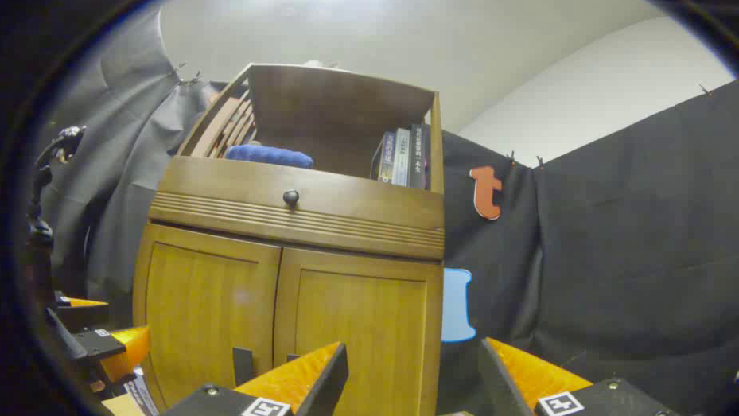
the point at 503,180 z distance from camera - 114.7 cm.
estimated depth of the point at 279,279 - 35.6 cm.
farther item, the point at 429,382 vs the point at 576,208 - The point at 576,208.
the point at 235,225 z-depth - 36.7 cm.
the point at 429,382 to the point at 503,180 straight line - 111.9 cm.
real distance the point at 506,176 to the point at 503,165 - 7.1 cm.
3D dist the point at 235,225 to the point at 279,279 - 12.0 cm.
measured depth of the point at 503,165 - 119.1 cm.
